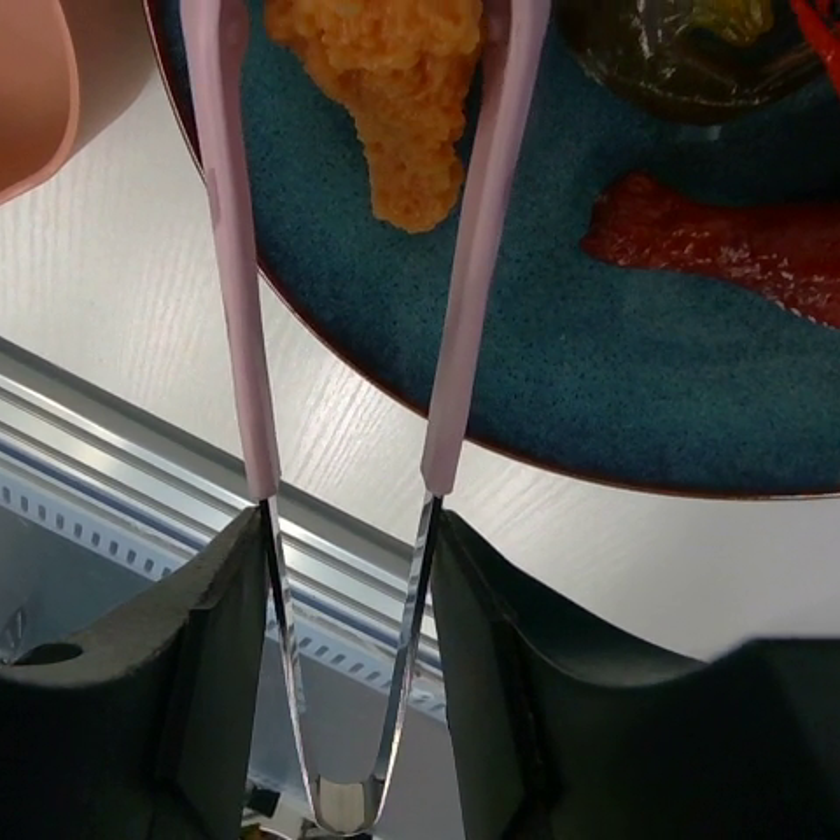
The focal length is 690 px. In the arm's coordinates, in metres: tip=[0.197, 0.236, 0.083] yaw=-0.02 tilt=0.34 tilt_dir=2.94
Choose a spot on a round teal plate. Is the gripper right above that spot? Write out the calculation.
Round teal plate: pixel (578, 368)
Where the gripper would land: (410, 373)
Gap right in the image ≈ 0.042 m
Gap up in the image ≈ 0.004 m
Image right, in the arm's axes = (cos(yaw), sin(yaw)) = (cos(-0.02), sin(-0.02)) = (1.000, -0.020)
Image up, in the arm's axes = (-sin(yaw), cos(yaw)) = (0.020, 1.000)
Move = gap right × image right + gap up × image up = 0.042 × (1.000, -0.020) + 0.004 × (0.020, 1.000) = (0.042, 0.003) m
Target = tip + move = (0.197, 0.236) + (0.042, 0.003) = (0.239, 0.239) m
Length of the move = √(0.042² + 0.003²) = 0.042 m
Lined up (within 0.02 m)? 0.042 ≥ 0.02, so no
